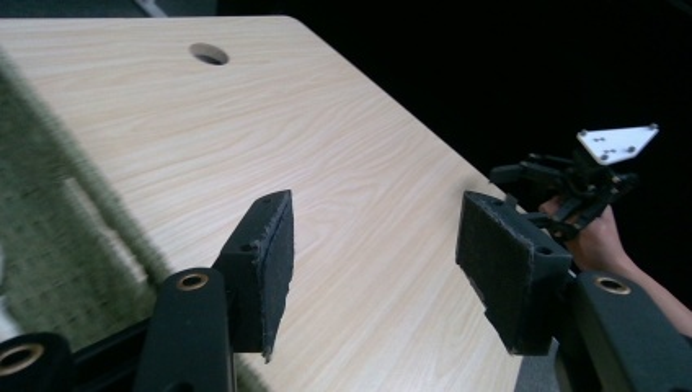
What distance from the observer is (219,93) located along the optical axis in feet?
1.38

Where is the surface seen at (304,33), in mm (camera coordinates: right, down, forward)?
(-76, -295, 641)

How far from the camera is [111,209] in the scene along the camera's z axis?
0.15 m

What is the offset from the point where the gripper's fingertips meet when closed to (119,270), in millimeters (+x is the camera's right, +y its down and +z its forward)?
(-126, 31, 68)

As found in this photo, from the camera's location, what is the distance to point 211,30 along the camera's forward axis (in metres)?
0.51

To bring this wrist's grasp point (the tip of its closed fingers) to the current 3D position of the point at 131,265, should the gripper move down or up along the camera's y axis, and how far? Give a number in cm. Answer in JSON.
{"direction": "down", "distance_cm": 2.9}

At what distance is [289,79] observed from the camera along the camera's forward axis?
51.8cm

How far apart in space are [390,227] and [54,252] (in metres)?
0.30

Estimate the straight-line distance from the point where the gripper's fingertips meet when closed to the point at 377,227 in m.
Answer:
0.28

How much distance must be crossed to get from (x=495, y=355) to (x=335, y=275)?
17.9 centimetres

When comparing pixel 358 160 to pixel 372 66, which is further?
pixel 372 66

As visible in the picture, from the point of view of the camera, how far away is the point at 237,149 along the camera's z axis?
37.5 centimetres

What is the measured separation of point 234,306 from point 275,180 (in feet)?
1.00

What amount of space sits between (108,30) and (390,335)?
1.494ft

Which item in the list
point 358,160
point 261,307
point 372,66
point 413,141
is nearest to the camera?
point 261,307

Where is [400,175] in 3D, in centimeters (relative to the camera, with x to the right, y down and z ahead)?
(7.3, -2.8, 47.8)

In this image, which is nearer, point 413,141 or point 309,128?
point 309,128

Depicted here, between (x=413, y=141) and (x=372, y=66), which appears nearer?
(x=413, y=141)

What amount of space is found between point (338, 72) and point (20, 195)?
45.9 cm

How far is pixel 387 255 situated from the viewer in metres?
0.37

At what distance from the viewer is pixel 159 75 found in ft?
1.30

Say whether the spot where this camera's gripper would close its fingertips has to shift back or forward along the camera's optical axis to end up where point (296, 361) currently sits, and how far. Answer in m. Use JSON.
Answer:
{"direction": "forward", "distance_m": 0.147}

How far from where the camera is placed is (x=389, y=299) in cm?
33.4

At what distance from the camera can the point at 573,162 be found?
17.49 inches

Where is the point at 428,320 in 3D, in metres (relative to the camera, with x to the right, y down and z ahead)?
(0.079, 0.119, 0.338)

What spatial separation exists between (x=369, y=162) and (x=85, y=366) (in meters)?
0.42

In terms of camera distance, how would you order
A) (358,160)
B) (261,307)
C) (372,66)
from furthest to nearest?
1. (372,66)
2. (358,160)
3. (261,307)
